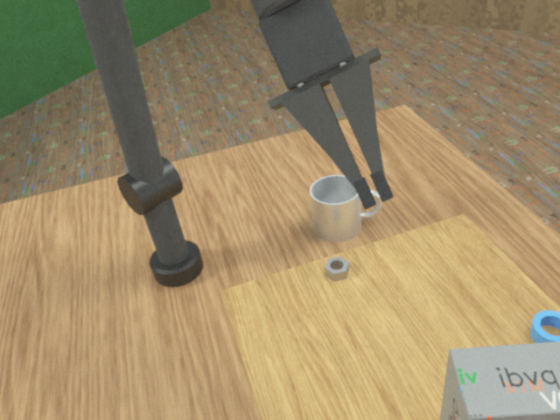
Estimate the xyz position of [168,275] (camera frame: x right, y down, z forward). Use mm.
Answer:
(-163, 96, 754)

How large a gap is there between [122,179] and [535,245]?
60.4 centimetres

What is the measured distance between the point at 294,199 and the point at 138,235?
276 millimetres

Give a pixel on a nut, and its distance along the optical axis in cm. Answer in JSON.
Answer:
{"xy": [338, 273], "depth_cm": 73.0}

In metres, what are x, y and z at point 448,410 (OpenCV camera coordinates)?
(0.137, 0.164, 0.404)

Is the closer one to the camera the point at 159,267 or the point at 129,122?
the point at 129,122

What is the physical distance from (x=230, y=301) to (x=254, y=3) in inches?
18.30

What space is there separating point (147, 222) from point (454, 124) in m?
2.103

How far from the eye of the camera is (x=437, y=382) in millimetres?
588

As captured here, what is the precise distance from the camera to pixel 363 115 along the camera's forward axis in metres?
0.365

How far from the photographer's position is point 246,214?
896 millimetres

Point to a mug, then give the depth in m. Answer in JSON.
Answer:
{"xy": [338, 215], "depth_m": 0.775}

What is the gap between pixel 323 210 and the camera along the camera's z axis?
2.550ft

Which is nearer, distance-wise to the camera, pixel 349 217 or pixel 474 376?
pixel 474 376

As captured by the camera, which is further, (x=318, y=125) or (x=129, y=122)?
(x=129, y=122)

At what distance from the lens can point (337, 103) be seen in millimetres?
2810

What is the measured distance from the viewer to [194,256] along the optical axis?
771mm

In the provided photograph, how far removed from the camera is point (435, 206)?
0.849 meters

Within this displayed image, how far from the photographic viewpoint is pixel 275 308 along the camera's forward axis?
0.713 m
